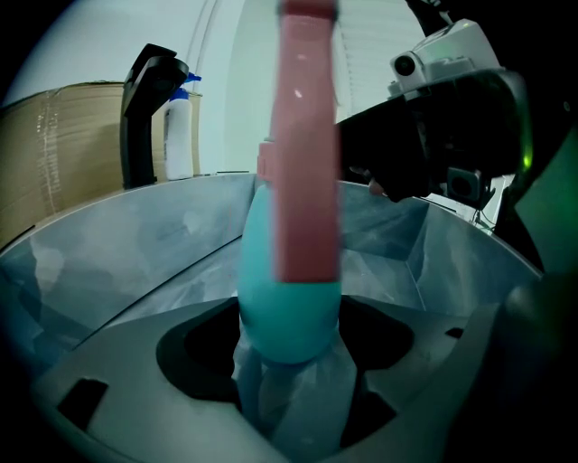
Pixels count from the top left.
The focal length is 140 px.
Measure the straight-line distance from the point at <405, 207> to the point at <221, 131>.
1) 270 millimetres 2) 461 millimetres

2

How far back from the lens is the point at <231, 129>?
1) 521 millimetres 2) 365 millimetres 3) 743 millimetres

1

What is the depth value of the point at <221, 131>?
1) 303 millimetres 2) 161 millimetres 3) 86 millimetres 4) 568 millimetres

1

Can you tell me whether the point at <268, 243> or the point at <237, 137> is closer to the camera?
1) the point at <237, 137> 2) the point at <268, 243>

2

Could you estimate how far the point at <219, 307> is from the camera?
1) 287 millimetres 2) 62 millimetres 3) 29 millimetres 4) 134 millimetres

2

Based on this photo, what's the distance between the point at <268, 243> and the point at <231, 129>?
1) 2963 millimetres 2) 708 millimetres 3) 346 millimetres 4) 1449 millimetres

2

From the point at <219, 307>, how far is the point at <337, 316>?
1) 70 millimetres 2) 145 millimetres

1

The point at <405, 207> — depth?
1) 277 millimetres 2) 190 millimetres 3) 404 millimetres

2

